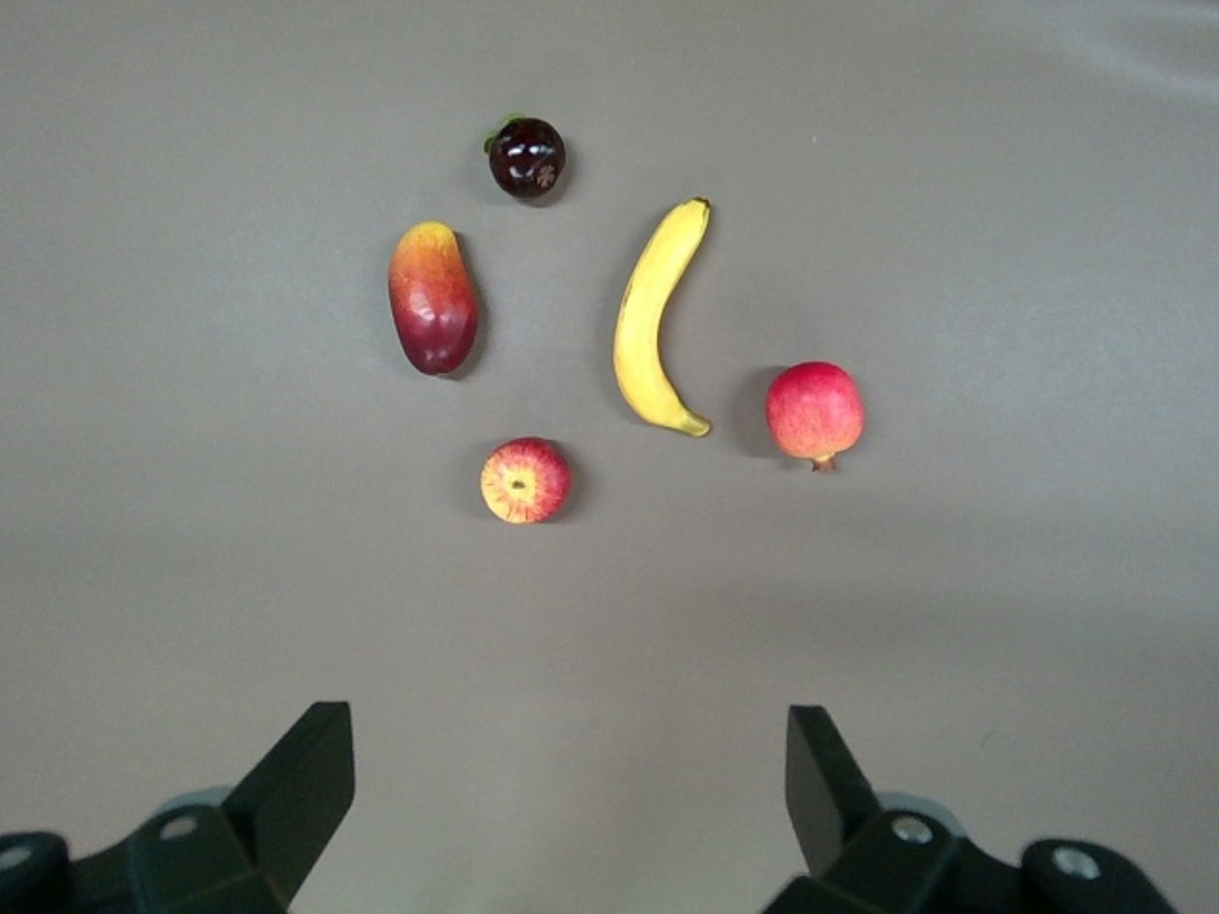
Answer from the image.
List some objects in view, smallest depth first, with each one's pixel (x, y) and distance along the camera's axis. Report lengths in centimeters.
1. red apple: [814, 410]; 56.2 cm
2. red apple: [431, 296]; 57.9 cm
3. red apple: [524, 480]; 58.2 cm
4. yellow banana: [644, 385]; 59.9 cm

